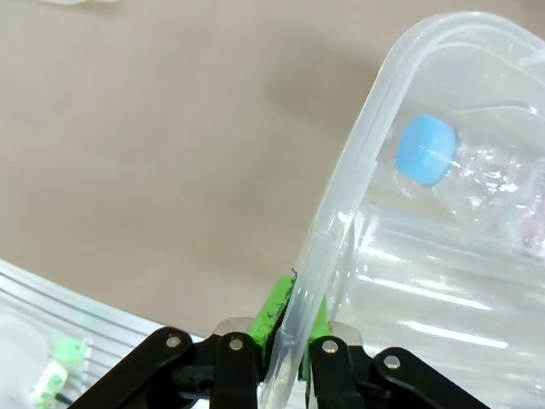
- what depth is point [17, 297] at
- about 53.6 cm
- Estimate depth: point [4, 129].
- about 34.0 cm
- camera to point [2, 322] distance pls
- about 52.2 cm
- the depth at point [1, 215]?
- about 36.2 cm
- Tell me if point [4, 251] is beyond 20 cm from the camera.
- yes
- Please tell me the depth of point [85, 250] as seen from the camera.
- about 37.7 cm
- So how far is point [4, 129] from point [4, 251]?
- about 13.4 cm
